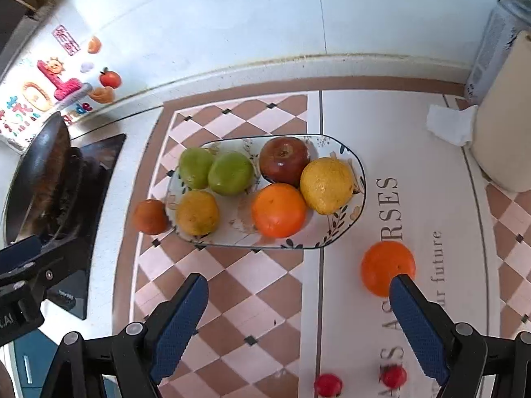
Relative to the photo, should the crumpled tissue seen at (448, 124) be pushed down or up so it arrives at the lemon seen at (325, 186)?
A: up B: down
B
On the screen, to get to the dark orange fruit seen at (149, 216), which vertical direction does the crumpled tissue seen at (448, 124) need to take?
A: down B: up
A
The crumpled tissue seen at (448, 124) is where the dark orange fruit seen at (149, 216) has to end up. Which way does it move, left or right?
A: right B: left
A
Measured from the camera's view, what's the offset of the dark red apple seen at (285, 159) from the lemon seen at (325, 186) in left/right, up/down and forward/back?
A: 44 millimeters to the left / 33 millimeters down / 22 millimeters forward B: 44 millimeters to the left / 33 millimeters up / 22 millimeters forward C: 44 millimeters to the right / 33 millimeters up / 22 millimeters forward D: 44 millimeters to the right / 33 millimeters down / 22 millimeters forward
B
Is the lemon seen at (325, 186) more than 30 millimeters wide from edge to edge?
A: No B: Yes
B
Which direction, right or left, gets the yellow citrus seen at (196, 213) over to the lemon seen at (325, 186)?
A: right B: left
A
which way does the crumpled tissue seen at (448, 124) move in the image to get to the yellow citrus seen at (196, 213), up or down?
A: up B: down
B
